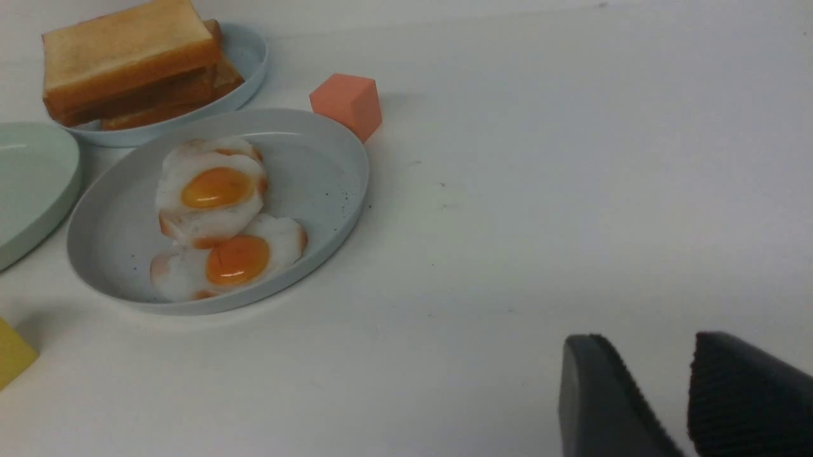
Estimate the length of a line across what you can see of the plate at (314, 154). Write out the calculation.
Real size ~ 18.5 cm
Edge pixels: (74, 269), (366, 156)
Apparent size = sqrt((366 - 74)**2 + (269 - 156)**2) = 313 px
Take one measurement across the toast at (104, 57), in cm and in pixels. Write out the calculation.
Real size ~ 12.3 cm
Edge pixels: (45, 78), (203, 23)
Apparent size = sqrt((203 - 45)**2 + (78 - 23)**2) = 167 px
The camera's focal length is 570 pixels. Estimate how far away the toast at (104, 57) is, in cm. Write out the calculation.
Depth = focal length * real size / apparent size = 570 * 12.3 / 167 = 42.0 cm
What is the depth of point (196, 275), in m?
0.327
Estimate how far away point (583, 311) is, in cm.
28.9
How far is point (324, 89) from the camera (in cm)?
41.4
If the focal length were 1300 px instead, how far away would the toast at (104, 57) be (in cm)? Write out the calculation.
Depth = focal length * real size / apparent size = 1300 * 12.3 / 167 = 95.7 cm
